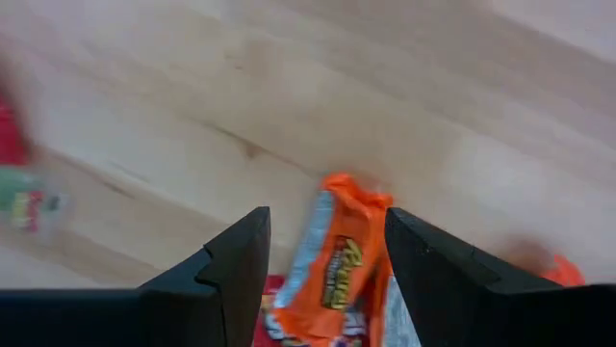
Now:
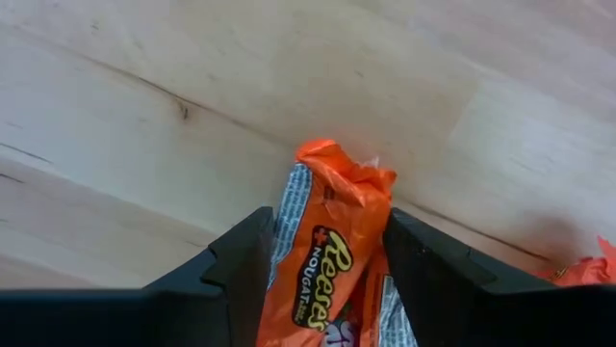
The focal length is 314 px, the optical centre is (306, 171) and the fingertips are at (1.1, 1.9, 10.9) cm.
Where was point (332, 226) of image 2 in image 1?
[348, 235]
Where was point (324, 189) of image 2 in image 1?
[343, 209]
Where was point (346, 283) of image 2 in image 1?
[360, 276]
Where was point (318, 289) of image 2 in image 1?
[339, 280]
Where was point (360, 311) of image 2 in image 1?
[371, 302]
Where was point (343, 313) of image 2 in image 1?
[358, 303]
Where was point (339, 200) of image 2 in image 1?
[353, 217]
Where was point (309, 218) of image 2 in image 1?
[331, 229]
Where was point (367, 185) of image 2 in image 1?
[373, 206]
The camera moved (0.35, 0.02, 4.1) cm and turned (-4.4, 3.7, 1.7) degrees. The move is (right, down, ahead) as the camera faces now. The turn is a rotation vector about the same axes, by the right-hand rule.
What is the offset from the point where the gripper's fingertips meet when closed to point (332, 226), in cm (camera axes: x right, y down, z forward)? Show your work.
Match in image 1: (348, 235)
Lens distortion: small
Without the rotation = (348, 235) rotated by (4.4, -3.7, -1.7) degrees = (329, 209)
Disparity in y = 209 - 226 = -17 px
Pixels from centre = 209 - 171 = 38 px
Depth = (focal length · move down - pixels from centre · move ahead) / disparity = (314 · 0.02 - 38 · 4.1) / (-17) = (6.28 - 155.8) / (-17) = -149.52 / (-17) = 8.8 cm
Right of the camera = (x - centre x) · depth / focal length = (332 - 306) · 8.8 / 314 = 0.7 cm
Down from the camera = (y - centre y) · depth / focal length = (226 - 171) · 8.8 / 314 = 1.5 cm
Offset = (right, down, depth) - fingertips = (0.7, 1.5, 8.8) - (1.1, 1.9, 10.9) = (-0.4, -0.4, -2.1) cm
Is that point where the fingertips would close? maybe
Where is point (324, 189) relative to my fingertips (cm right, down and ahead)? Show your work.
Match in image 1: (343, 209)
Lens distortion: small
Without the rotation = (343, 209) rotated by (4.4, -3.7, -1.7) degrees = (323, 184)
Disparity in y = 184 - 189 = -5 px, too small to triangulate
Estimated depth ≈ 9.5 cm
Right of the camera = (x - centre x) · depth / focal length = (324 - 306) · 9.5 / 314 = 0.5 cm
Down from the camera = (y - centre y) · depth / focal length = (189 - 171) · 9.5 / 314 = 0.5 cm
Offset = (right, down, depth) - fingertips = (0.5, 0.5, 9.5) - (1.1, 1.9, 10.9) = (-0.6, -1.4, -1.4) cm
Is that point where the fingertips would close? maybe
